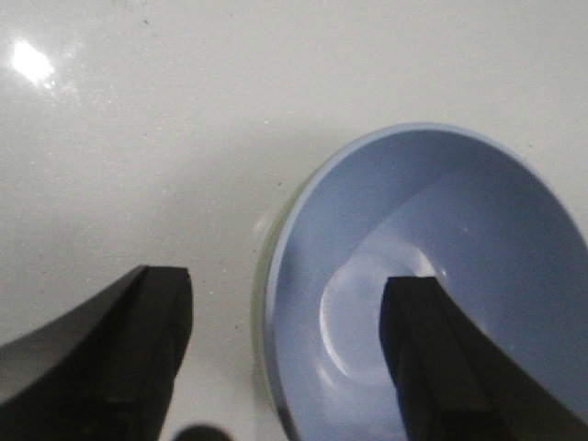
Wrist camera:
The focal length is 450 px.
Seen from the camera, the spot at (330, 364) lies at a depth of 189mm.
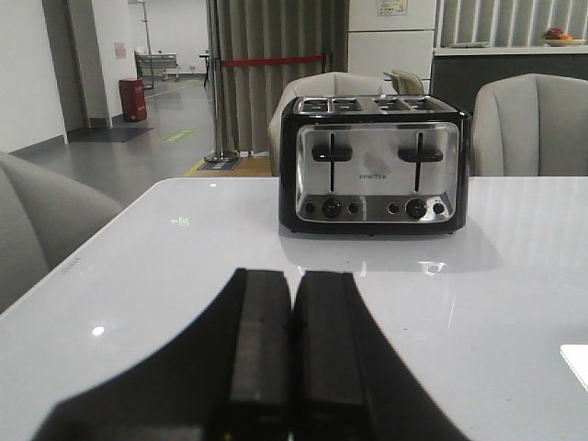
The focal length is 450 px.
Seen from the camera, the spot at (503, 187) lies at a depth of 848mm.
